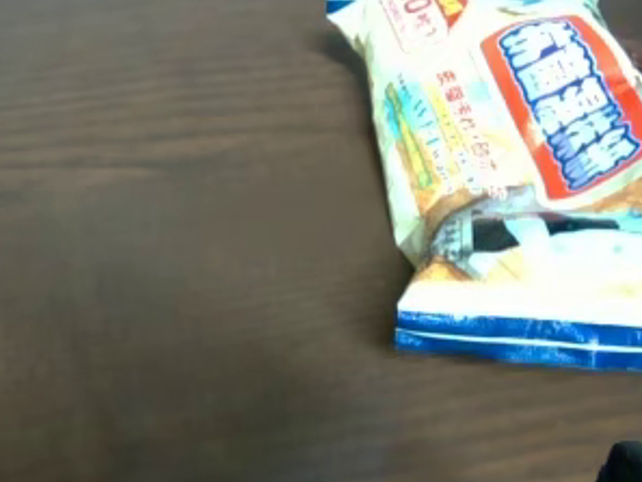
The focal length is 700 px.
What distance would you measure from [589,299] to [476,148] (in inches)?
3.08

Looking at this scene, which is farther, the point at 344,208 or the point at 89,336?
the point at 344,208

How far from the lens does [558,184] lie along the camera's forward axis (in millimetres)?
256

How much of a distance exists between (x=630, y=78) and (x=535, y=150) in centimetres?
3.9

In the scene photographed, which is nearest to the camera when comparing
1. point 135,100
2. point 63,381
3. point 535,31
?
point 63,381

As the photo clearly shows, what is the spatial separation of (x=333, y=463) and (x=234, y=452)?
3.2 centimetres

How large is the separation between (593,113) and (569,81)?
0.058 ft

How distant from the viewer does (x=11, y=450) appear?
22.1 centimetres

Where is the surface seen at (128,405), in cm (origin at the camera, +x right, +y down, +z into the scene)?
(-6.6, 5.6, 23.5)

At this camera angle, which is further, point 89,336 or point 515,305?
point 89,336

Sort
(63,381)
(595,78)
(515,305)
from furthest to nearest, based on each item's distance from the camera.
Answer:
(595,78) > (63,381) > (515,305)

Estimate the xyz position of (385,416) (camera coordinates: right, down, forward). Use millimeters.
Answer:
(21, 58, 238)

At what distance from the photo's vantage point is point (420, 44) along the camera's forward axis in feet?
0.98

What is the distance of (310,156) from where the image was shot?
12.50 inches

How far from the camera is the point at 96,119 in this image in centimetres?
32.8

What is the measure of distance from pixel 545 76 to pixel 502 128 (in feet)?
0.08

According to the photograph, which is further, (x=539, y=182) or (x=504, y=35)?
(x=504, y=35)

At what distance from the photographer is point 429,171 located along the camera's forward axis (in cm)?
27.6

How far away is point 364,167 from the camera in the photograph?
314 millimetres

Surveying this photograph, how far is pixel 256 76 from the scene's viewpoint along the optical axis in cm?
35.4

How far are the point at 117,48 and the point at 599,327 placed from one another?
0.28 m

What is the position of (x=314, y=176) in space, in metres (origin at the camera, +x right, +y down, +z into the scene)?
(-0.004, -0.028, 0.309)

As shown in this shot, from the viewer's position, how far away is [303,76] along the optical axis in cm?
35.6
